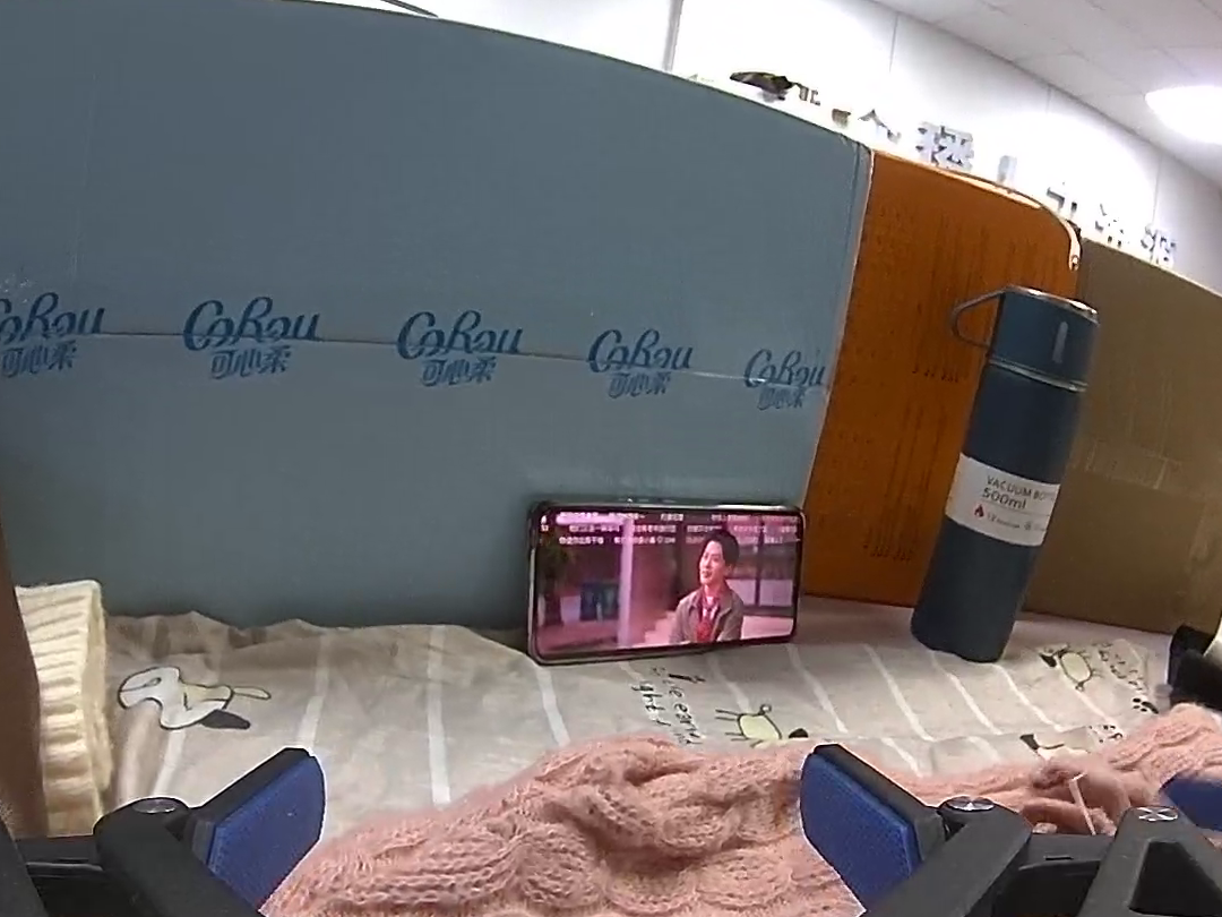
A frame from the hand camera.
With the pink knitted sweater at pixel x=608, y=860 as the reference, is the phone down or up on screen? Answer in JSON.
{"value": "up"}
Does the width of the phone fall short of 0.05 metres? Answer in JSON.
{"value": false}
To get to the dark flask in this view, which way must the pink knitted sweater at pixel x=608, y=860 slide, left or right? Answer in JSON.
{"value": "right"}
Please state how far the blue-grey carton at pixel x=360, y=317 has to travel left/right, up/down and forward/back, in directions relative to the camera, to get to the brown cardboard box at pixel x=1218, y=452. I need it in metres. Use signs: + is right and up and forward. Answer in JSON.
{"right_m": 0.596, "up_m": -0.014, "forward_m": 0.200}
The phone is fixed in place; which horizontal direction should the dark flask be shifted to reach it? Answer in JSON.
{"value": "left"}
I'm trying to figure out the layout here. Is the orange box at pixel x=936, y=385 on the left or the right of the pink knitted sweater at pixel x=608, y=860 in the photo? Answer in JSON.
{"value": "right"}
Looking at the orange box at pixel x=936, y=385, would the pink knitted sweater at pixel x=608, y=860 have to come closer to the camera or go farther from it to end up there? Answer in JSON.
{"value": "farther"}
